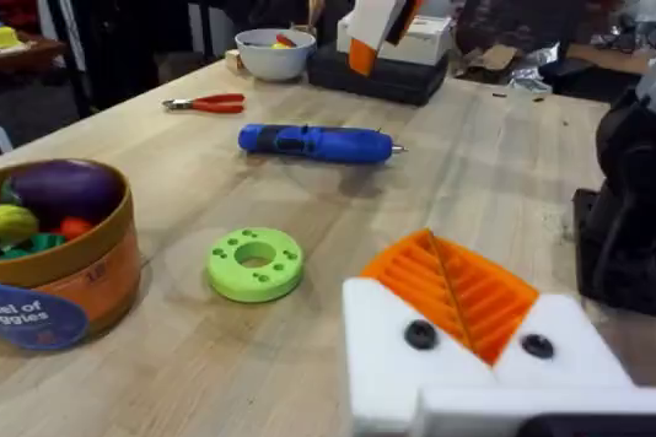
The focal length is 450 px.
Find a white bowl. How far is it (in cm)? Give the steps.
Position in the image: (274, 52)
Edge pixels: (238, 54), (307, 54)
Span in pixels = 307 - 238 = 69 px
Real span ≈ 12.7 cm
Depth = focal length × real span / span in pixels = 450 × 12.7 / 69 = 82.8 cm
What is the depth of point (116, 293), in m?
0.344
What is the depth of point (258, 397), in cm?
31.4
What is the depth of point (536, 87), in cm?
141.5
